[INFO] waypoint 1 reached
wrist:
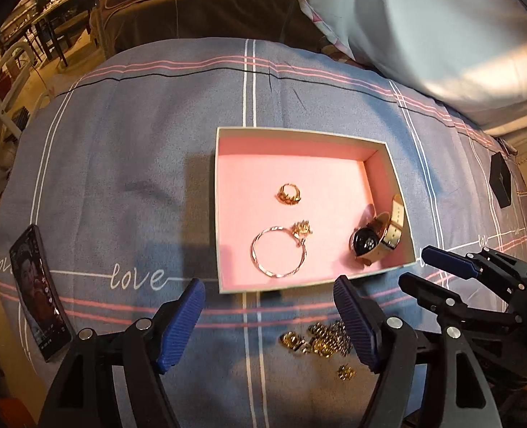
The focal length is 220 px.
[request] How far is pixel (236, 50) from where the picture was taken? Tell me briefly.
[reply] Estimated at 29.0 cm.
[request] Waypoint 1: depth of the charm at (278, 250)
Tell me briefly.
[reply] It's roughly 21.9 cm from the lens.
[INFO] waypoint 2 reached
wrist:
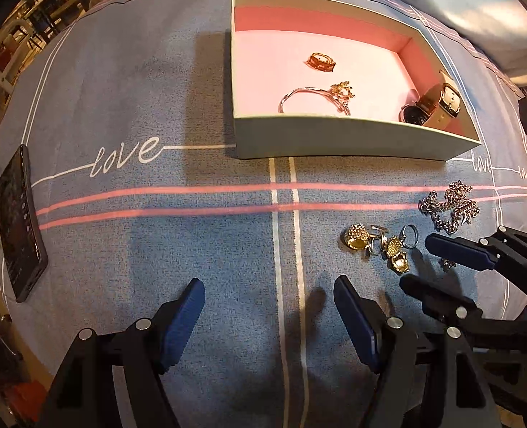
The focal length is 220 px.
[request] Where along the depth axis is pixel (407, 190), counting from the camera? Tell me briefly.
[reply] It's roughly 14.9 cm from the lens.
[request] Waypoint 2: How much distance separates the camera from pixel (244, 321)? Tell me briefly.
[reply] The depth is 12.3 cm.
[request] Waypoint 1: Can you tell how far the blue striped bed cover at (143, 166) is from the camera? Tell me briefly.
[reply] Somewhere near 21.9 cm.
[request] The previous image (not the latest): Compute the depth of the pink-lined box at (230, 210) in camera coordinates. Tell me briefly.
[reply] It's roughly 22.4 cm from the lens.
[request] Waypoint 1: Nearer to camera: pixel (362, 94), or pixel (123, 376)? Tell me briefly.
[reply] That would be pixel (123, 376).
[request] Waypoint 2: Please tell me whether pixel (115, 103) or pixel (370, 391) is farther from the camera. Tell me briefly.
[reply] Pixel (115, 103) is deeper.
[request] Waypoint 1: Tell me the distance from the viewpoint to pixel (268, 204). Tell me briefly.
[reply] Maybe 23.3 cm.
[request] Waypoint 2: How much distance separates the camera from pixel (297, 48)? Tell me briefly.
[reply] About 16.2 cm from the camera.
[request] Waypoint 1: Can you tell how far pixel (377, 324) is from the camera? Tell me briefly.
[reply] About 7.0 cm.
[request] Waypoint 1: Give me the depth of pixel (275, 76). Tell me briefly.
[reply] Depth: 29.4 cm.
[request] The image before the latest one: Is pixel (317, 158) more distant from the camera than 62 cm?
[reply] Nope.
